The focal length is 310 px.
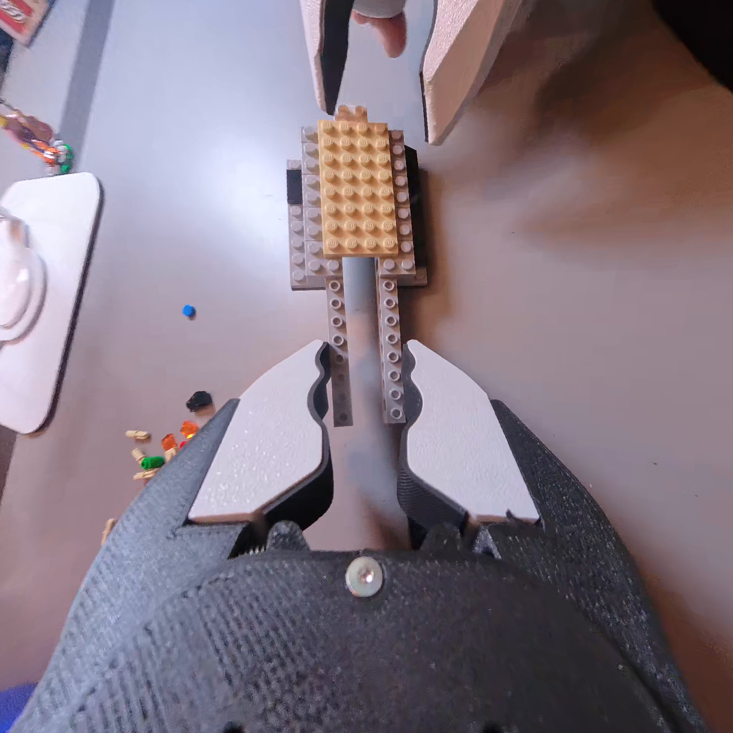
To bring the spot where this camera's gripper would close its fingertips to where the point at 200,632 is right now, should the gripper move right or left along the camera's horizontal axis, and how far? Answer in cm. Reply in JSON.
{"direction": "left", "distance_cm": 2.3}

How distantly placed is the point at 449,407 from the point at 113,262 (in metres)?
0.288

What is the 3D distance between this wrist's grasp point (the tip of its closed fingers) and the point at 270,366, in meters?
0.067

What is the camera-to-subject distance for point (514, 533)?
2.37 inches

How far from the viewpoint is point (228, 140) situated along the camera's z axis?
0.213 meters

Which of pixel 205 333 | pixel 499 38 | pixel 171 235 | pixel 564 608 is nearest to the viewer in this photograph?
pixel 564 608

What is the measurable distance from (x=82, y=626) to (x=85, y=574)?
0.814 ft

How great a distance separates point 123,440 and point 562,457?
0.876 ft

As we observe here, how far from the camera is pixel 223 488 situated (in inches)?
2.65

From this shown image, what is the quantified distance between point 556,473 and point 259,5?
0.337m

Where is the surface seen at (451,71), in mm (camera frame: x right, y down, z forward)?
(28, -97, 101)

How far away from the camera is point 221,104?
0.721ft

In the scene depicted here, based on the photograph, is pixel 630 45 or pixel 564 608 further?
pixel 630 45

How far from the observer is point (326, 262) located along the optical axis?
134mm

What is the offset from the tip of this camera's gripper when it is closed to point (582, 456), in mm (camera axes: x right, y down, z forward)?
(86, 45, -23)

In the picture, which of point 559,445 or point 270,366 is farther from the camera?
point 270,366

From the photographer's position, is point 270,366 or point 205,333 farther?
point 205,333

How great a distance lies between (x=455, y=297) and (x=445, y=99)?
7.4 cm

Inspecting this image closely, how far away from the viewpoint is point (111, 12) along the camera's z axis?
0.287m

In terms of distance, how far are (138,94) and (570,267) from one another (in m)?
0.357

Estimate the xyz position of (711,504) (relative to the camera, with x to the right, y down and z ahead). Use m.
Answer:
(0.120, 0.048, 0.107)

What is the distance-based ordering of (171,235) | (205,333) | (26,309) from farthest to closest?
(26,309)
(171,235)
(205,333)

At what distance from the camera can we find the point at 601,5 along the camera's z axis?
0.138 meters

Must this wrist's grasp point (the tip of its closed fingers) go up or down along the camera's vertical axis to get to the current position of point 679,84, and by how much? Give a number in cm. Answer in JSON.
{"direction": "up", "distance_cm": 10.5}

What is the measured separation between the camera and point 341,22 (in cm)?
12.2

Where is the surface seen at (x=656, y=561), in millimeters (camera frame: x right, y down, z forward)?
(104, 70, 110)

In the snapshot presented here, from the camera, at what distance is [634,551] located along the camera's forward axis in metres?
0.113
